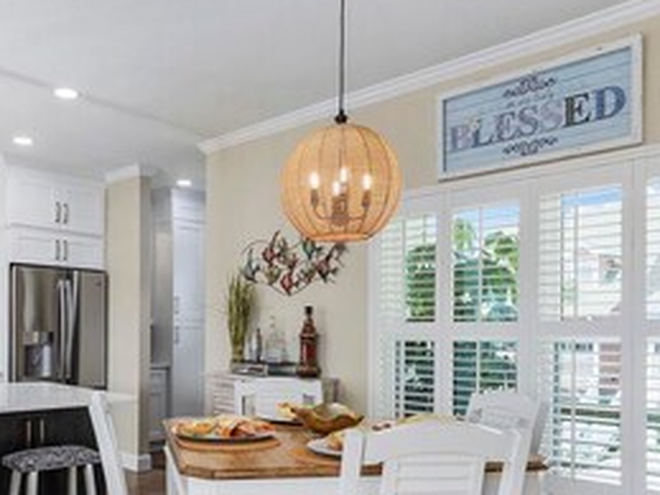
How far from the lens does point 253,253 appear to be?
4.90 m

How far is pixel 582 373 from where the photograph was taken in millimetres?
3334

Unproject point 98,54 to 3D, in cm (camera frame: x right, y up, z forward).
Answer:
(-124, 100, 368)

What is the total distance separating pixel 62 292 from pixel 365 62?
11.1ft

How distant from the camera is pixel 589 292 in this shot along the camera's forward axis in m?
3.36

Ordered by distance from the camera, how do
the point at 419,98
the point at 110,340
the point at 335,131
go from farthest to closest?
the point at 110,340 > the point at 419,98 > the point at 335,131

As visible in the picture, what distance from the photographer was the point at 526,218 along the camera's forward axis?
11.9 feet

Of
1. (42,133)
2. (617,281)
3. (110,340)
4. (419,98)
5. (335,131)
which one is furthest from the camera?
(110,340)

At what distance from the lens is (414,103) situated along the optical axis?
13.7 feet

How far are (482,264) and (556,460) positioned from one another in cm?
103

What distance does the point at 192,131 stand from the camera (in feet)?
16.6

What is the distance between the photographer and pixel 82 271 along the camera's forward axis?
5997mm

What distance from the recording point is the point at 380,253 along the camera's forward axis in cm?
417

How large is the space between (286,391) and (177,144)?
2230mm

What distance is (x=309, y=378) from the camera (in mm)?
4237

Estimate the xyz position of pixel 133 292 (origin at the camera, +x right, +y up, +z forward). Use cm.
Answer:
(-176, -40, 596)

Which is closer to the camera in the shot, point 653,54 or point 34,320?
point 653,54

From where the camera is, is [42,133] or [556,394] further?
[42,133]

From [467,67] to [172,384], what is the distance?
13.5 feet

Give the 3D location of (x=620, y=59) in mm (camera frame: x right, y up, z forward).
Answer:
(1267, 806, 3480)

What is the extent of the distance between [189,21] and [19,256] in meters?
3.21

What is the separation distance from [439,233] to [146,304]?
3.06 meters

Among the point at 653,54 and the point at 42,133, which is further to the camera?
the point at 42,133
